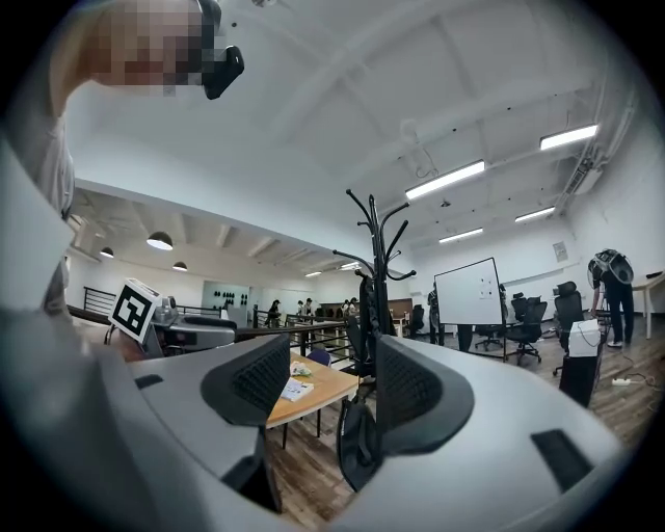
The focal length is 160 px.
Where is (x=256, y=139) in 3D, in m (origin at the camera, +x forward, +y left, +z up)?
(1.907, 1.176, 1.880)

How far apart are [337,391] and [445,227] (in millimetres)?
5020

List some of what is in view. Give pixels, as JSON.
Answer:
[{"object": "bag", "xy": [353, 441]}]

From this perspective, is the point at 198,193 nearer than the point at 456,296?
Yes

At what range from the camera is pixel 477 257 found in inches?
142.47

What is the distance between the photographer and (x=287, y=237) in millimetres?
2031

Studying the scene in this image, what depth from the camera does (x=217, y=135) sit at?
1.454 metres

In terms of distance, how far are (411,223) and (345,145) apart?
9.354 ft

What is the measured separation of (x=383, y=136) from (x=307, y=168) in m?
1.407

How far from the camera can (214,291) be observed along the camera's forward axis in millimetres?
5278

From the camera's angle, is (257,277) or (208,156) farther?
(257,277)

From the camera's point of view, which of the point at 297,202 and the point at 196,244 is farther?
the point at 196,244

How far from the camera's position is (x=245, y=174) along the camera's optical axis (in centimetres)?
173.8

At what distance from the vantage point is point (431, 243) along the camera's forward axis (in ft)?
16.370

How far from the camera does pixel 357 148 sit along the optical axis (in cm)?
227.3

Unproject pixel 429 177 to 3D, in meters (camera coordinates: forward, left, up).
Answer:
(2.011, -1.485, 1.303)

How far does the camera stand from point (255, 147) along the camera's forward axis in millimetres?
1893

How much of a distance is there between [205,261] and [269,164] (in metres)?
4.833
